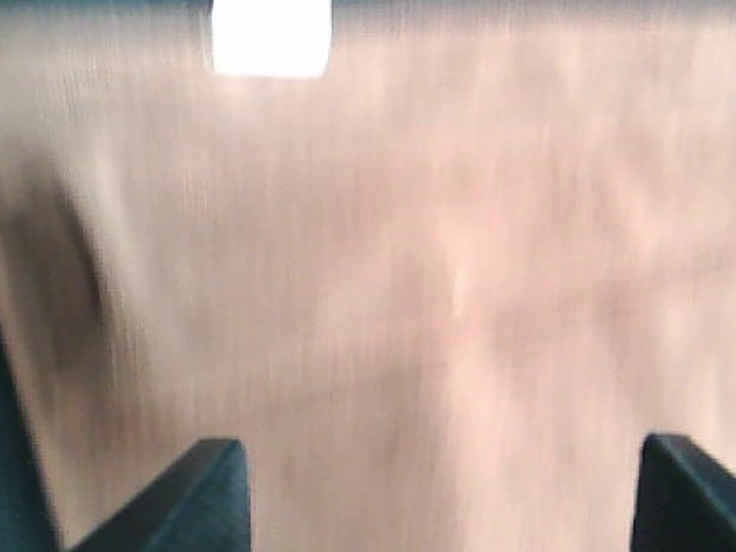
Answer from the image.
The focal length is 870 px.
Right now, the tag located at [272, 18] is 13.3 cm from the gripper tips.
